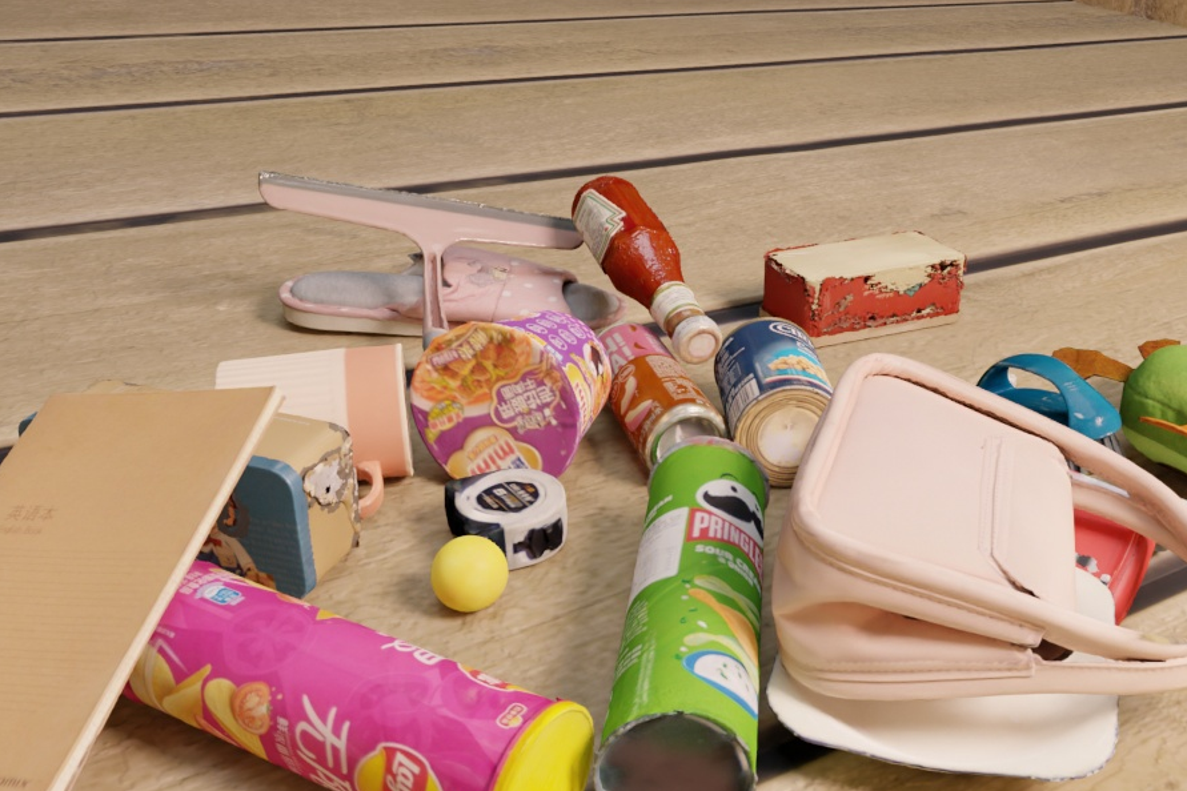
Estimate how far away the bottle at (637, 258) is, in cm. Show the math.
Edge pixels: (585, 182), (712, 357)
True span: about 16.0 cm
Apparent span = sqrt((712 - 585)^2 + (357 - 182)^2) = 216 px
Focal length: about 1220 px
Depth = focal length * true span / apparent span = 1220 * 16.0 / 216 = 90.4 cm
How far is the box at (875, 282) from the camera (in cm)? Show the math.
Edge pixels: (761, 304), (963, 277)
True span: about 17.4 cm
Apparent span = sqrt((963 - 761)^2 + (304 - 277)^2) = 204 px
Depth = focal length * true span / apparent span = 1220 * 17.4 / 204 = 104.1 cm
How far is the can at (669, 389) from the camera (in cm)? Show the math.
Edge pixels: (616, 324), (681, 438)
True span: about 8.9 cm
Apparent span = sqrt((681 - 616)^2 + (438 - 324)^2) = 131 px
Depth = focal length * true span / apparent span = 1220 * 8.9 / 131 = 82.9 cm
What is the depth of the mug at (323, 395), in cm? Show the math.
Edge pixels: (215, 386), (406, 386)
True span: about 11.6 cm
Apparent span = 406 - 215 = 191 px
Depth = focal length * true span / apparent span = 1220 * 11.6 / 191 = 74.1 cm
